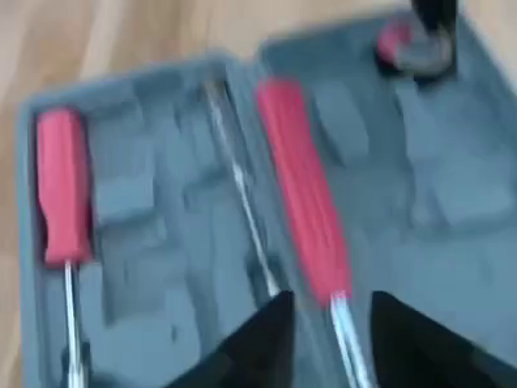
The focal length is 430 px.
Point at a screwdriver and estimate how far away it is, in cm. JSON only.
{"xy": [60, 132], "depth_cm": 22.9}
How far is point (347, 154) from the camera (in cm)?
22.7
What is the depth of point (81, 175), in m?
0.221
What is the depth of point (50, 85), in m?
0.260
